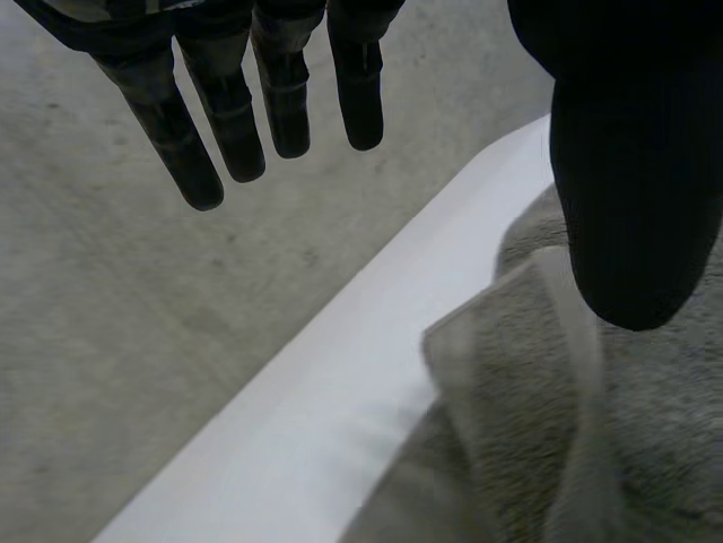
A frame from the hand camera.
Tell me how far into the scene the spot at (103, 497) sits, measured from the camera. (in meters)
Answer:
The estimated depth of the spot at (103, 497) from the camera is 0.525 meters.
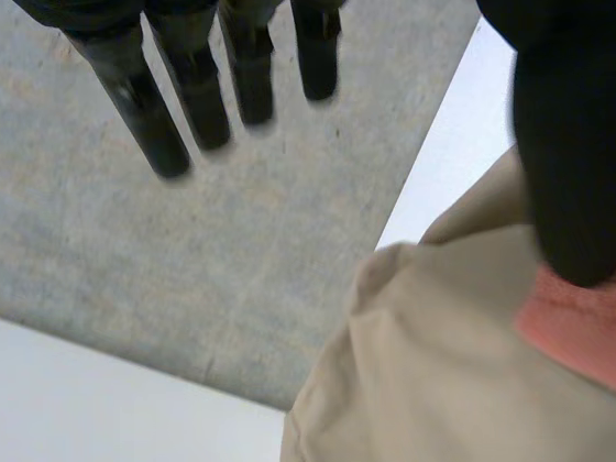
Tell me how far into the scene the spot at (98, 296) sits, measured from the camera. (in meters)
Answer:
The estimated depth of the spot at (98, 296) from the camera is 0.532 meters.
